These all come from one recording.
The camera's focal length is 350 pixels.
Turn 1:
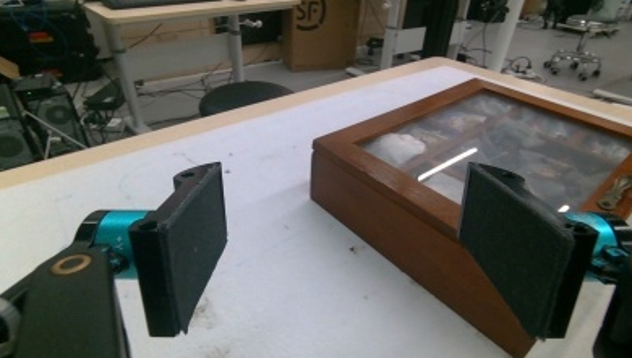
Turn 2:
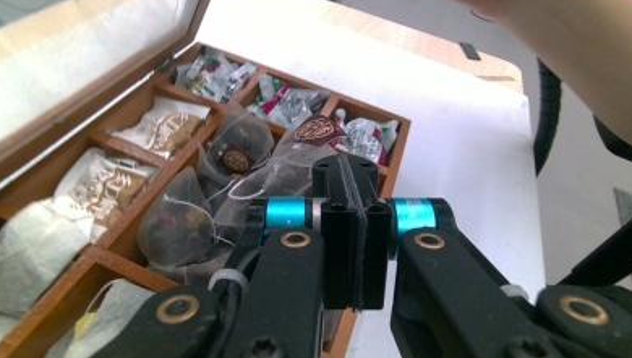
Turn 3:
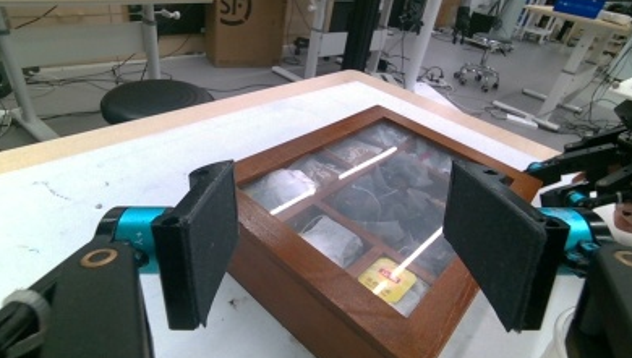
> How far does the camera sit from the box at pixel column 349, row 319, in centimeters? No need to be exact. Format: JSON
{"estimate_cm": 19}
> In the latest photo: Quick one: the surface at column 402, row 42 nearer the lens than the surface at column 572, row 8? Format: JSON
{"estimate": false}
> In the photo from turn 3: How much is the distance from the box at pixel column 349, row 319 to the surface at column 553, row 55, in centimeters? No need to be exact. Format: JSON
{"estimate_cm": 603}
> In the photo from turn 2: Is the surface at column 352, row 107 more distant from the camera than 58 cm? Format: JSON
{"estimate": false}
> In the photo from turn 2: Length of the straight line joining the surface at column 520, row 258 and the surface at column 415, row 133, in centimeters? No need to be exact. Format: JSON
{"estimate_cm": 15}
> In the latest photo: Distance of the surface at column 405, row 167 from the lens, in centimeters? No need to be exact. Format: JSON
{"estimate_cm": 34}
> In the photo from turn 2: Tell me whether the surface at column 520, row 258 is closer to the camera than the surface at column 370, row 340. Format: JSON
{"estimate": false}
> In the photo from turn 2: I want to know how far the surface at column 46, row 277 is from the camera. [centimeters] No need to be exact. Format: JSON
{"estimate_cm": 16}
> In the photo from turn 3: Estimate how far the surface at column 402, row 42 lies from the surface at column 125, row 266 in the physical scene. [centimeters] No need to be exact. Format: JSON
{"estimate_cm": 362}
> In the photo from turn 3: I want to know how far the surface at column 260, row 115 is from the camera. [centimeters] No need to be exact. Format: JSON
{"estimate_cm": 50}
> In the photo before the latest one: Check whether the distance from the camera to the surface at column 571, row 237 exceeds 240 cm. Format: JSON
{"estimate": false}
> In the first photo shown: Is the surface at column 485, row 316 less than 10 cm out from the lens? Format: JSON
{"estimate": false}
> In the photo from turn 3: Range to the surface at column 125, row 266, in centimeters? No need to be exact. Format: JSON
{"estimate_cm": 6}
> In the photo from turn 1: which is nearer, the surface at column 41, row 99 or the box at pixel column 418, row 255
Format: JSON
{"estimate": "box at pixel column 418, row 255"}
